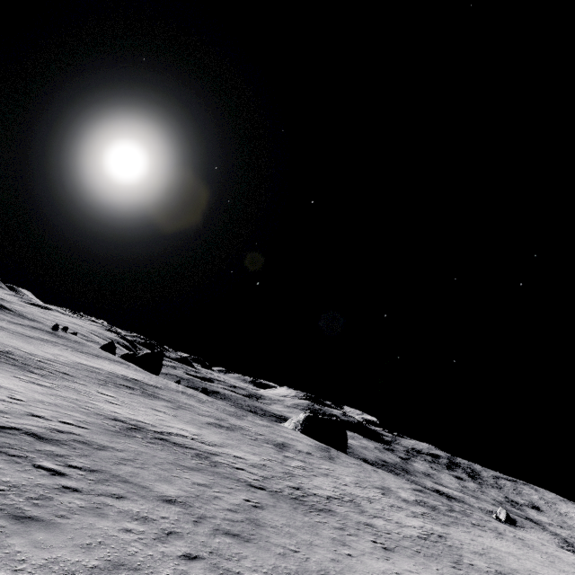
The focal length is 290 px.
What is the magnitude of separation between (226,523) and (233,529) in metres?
0.39

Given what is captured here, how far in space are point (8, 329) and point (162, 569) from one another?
177 ft

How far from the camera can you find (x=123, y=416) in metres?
19.8

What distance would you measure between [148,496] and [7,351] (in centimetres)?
2798

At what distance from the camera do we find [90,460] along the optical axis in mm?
10883

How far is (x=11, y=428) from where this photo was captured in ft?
36.4

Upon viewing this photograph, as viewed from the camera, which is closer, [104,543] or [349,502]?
[104,543]

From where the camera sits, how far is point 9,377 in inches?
742

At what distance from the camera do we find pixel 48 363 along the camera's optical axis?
29406 millimetres

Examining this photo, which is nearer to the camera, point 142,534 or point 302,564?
point 142,534

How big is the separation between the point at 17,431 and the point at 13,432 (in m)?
0.21

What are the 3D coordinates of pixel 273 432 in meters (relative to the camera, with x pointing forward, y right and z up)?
(41.75, -2.02, -21.07)

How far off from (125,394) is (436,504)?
34.7 m

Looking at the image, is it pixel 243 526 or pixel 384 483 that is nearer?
pixel 243 526

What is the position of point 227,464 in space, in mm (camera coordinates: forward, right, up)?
(17703, -3679, -10871)

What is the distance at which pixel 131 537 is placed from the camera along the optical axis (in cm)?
729

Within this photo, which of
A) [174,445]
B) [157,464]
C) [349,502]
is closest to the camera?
[157,464]

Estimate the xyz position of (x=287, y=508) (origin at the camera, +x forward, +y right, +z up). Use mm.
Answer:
(13789, 22, -10622)

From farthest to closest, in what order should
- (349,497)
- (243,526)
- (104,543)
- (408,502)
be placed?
1. (408,502)
2. (349,497)
3. (243,526)
4. (104,543)

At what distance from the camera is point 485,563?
16812mm

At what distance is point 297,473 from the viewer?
22.7 metres

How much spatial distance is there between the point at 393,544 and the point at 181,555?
12.3 metres

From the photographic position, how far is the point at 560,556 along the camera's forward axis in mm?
26328
